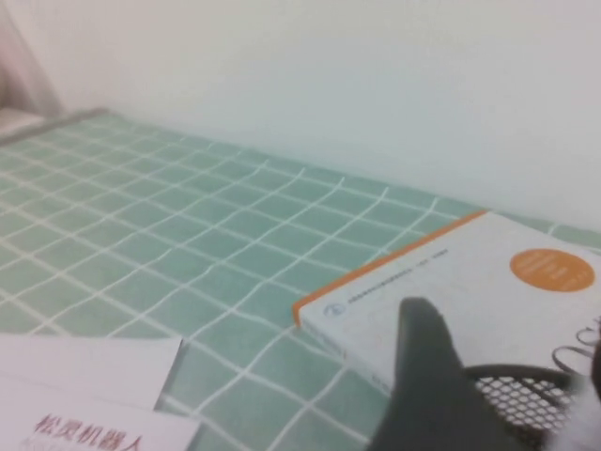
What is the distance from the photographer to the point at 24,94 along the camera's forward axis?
3.518 feet

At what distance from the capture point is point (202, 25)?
2.171 ft

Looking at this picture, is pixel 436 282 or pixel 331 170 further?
pixel 331 170

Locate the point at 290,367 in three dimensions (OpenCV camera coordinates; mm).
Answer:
(-1, 82, 343)

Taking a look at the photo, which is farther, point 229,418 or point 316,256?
point 316,256

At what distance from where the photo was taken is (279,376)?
338 millimetres

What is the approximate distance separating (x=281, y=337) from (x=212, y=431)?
8.2 centimetres

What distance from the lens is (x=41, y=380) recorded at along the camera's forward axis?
13.66 inches

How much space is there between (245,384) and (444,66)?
0.314 meters

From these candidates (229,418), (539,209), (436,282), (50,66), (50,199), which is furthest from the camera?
(50,66)

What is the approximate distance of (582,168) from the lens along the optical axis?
0.451 m

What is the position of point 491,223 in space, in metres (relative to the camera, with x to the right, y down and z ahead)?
(0.166, -0.007, 0.476)

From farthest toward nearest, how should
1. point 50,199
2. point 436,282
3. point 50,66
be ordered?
point 50,66 → point 50,199 → point 436,282

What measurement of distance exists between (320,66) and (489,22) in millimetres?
182

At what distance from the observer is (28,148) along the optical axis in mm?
776

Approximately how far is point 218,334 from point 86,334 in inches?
3.58

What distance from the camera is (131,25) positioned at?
75.2 centimetres

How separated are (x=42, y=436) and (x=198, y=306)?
13.3 cm

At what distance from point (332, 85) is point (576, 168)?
0.790 ft

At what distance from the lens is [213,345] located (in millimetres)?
368

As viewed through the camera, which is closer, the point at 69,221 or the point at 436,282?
the point at 436,282

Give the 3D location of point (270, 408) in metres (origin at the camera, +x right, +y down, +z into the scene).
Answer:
(-0.012, 0.098, 0.317)

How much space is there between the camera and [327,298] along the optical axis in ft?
1.308
